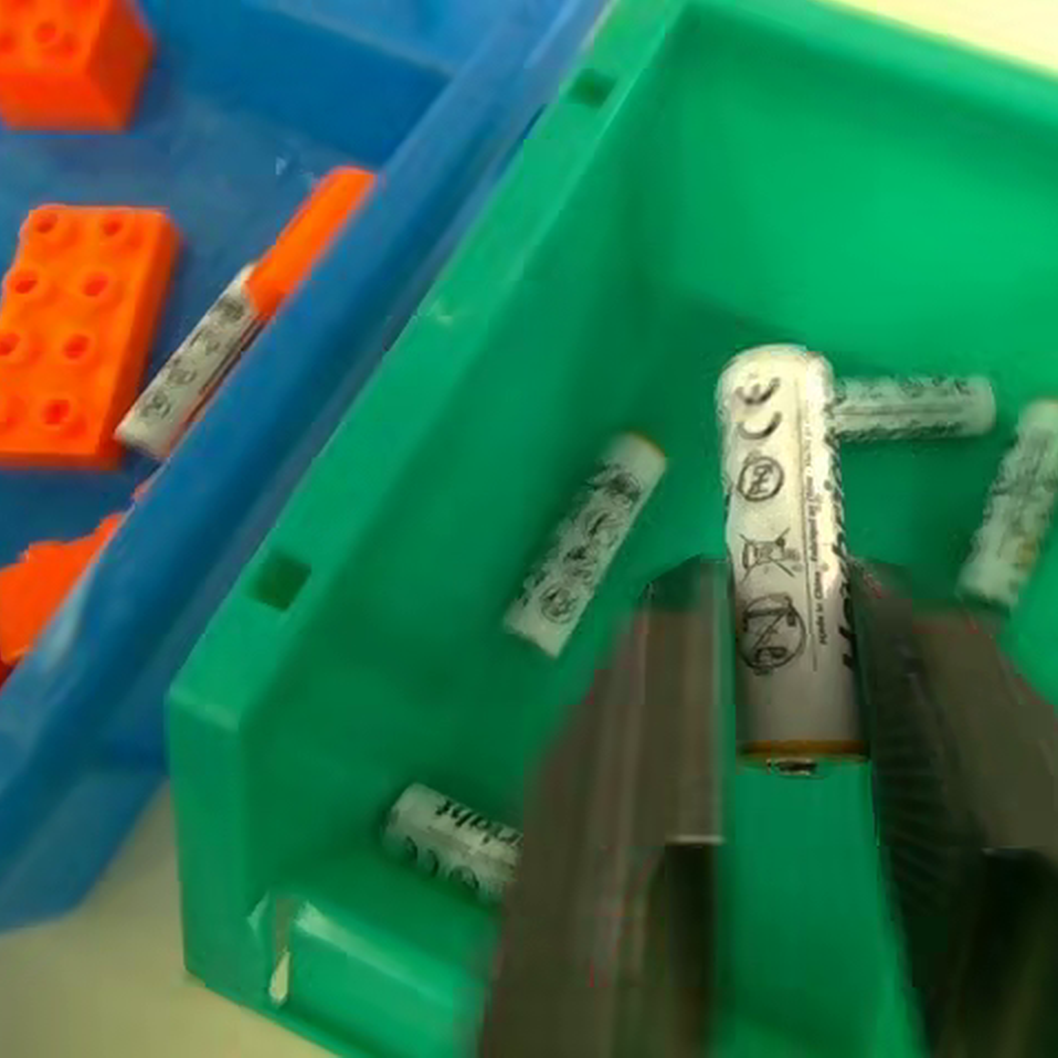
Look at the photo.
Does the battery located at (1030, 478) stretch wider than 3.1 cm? no
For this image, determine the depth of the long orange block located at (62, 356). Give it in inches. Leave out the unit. 7.5
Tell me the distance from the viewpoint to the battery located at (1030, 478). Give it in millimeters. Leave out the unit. 186
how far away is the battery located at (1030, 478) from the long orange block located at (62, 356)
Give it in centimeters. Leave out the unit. 21.2
